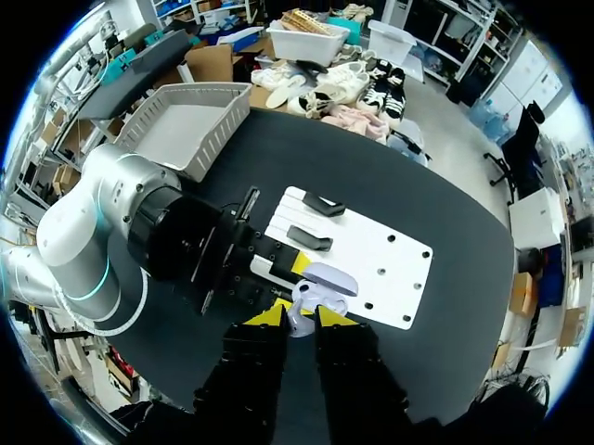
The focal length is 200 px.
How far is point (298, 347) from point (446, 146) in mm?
2017

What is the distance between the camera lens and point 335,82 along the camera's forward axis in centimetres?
65.8

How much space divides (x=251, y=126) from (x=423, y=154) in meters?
1.106

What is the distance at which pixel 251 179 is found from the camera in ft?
1.146

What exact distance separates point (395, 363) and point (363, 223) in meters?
0.271

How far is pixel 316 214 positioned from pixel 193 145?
0.330 meters

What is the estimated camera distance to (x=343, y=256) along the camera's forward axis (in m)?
0.309

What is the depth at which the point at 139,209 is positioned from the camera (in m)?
0.096

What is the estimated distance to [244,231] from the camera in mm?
167

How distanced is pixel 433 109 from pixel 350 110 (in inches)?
70.76

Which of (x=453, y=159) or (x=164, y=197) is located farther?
(x=453, y=159)

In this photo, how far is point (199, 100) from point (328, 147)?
1.253 feet

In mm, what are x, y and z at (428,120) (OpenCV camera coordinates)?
(1282, -1140, 1424)

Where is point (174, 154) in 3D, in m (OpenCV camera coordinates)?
(-0.300, -0.187, 0.368)

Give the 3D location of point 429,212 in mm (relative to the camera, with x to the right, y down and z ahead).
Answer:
(264, -41, 341)

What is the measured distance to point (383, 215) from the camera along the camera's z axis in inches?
13.24

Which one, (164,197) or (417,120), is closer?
(164,197)

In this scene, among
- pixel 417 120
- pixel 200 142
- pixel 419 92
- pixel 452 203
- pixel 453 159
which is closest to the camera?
pixel 200 142

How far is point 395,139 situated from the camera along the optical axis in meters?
1.053

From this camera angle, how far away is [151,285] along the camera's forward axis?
29.4 cm

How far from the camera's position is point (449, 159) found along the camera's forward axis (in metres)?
1.307

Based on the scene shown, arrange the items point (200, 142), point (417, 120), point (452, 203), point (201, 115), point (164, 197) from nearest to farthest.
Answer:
point (164, 197) < point (200, 142) < point (452, 203) < point (201, 115) < point (417, 120)

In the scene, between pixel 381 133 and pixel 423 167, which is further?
pixel 381 133
